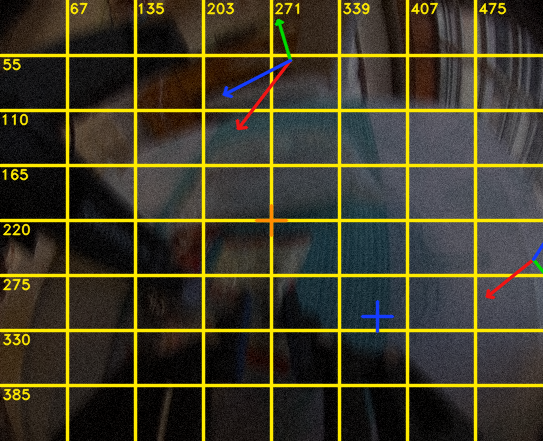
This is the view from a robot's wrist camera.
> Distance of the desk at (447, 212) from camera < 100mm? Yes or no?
no
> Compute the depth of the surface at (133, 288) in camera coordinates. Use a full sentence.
As far as I can tell, the surface at (133, 288) is 171mm from the camera.
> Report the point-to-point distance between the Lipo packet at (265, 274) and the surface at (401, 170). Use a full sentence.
The surface at (401, 170) lies at a distance from the Lipo packet at (265, 274) of about 151mm.
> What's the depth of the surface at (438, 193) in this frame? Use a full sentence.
The scene depth at the surface at (438, 193) is 148mm.
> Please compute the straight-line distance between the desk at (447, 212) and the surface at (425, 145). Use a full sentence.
In the real scene, the desk at (447, 212) and the surface at (425, 145) are separated by 92mm, point to point.
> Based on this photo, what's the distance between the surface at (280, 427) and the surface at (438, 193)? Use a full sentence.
The vector from the surface at (280, 427) to the surface at (438, 193) has a length of 206mm.
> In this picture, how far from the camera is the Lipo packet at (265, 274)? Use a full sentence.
The Lipo packet at (265, 274) has a depth from the camera of 127mm.
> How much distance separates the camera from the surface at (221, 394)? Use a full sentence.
The surface at (221, 394) has a depth from the camera of 104mm.
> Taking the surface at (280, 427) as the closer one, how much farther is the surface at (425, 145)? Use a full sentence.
Along the optical axis, the surface at (425, 145) is offset behind the surface at (280, 427) by 101mm.
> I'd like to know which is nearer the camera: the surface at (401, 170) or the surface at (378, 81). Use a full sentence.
Of the surface at (401, 170) and the surface at (378, 81), the shallower in depth is the surface at (401, 170).
